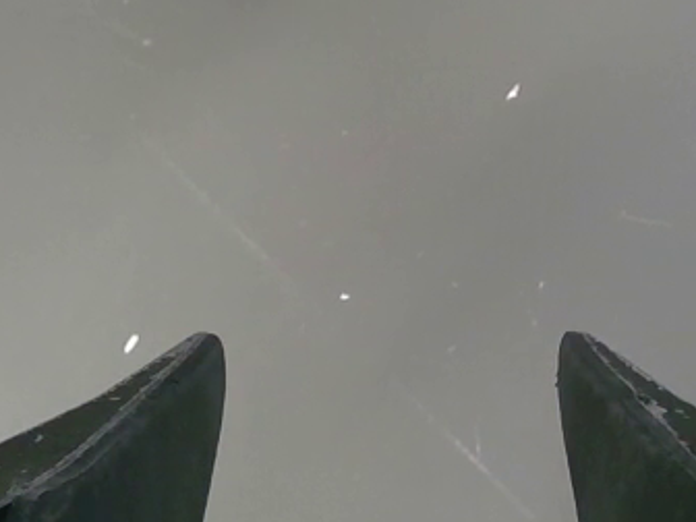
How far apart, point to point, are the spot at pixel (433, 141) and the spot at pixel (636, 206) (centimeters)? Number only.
8.7
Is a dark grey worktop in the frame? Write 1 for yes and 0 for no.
1
